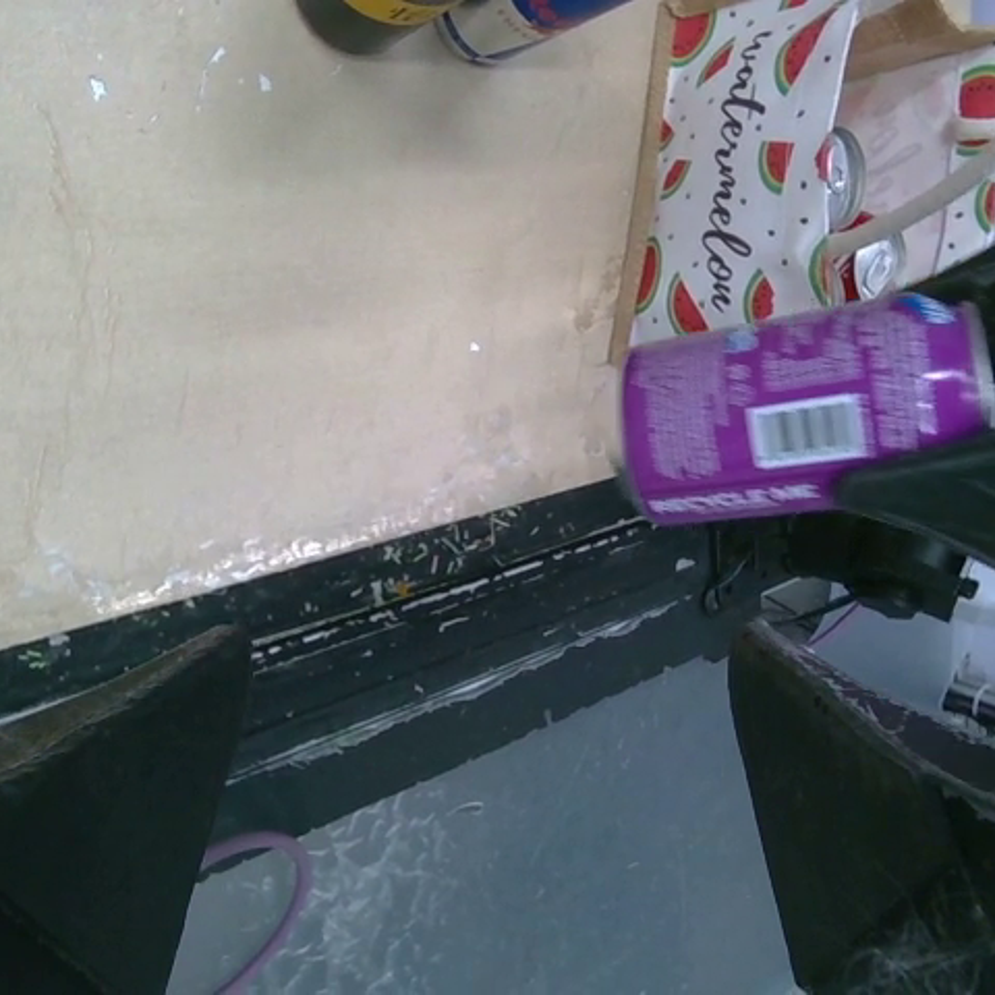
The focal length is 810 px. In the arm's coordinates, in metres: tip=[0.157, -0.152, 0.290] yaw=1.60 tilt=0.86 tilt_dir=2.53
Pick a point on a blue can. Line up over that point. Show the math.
Blue can: pixel (488, 32)
Where the gripper would land: (162, 471)
Gap right in the image: about 0.152 m
Gap up in the image: about 0.210 m
Image right, in the arm's axes = (cos(yaw), sin(yaw)) = (cos(1.60), sin(1.60)) = (-0.029, 1.000)
Image up, in the arm's axes = (-sin(yaw), cos(yaw)) = (-1.000, -0.029)
Move = gap right * image right + gap up * image up = 0.152 * (-0.029, 1.000) + 0.210 * (-1.000, -0.029) = (-0.214, 0.146) m
Target = tip + move = (0.157, -0.152) + (-0.214, 0.146) = (-0.057, -0.006) m
Length of the move = sqrt((-0.214)^2 + 0.146^2) = 0.259 m
Lined up already (within 0.02 m)? 0.259 >= 0.02, so no
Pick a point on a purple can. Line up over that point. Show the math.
Purple can: pixel (745, 423)
Where the gripper would land: (162, 471)
Gap right in the image: about 0.121 m
Gap up in the image: about 0.032 m
Image right, in the arm's axes = (cos(yaw), sin(yaw)) = (cos(1.60), sin(1.60)) = (-0.029, 1.000)
Image up, in the arm's axes = (-sin(yaw), cos(yaw)) = (-1.000, -0.029)
Move = gap right * image right + gap up * image up = 0.121 * (-0.029, 1.000) + 0.032 * (-1.000, -0.029) = (-0.036, 0.120) m
Target = tip + move = (0.157, -0.152) + (-0.036, 0.120) = (0.121, -0.032) m
Length of the move = sqrt((-0.036)^2 + 0.120^2) = 0.125 m
Lined up already (within 0.02 m)? 0.125 >= 0.02, so no
